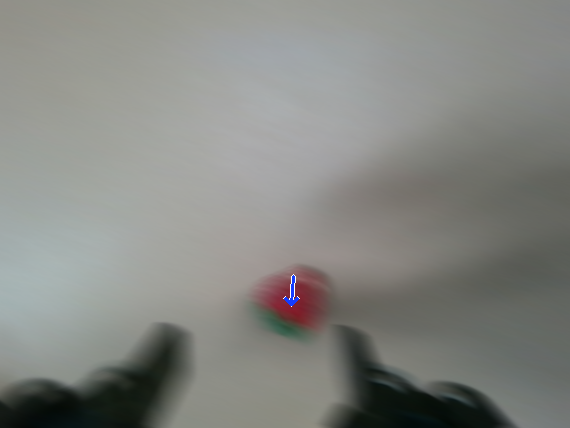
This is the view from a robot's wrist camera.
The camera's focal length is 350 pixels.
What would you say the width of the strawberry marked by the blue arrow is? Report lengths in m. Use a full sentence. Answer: Edge to edge, the strawberry marked by the blue arrow spans 0.035 m.
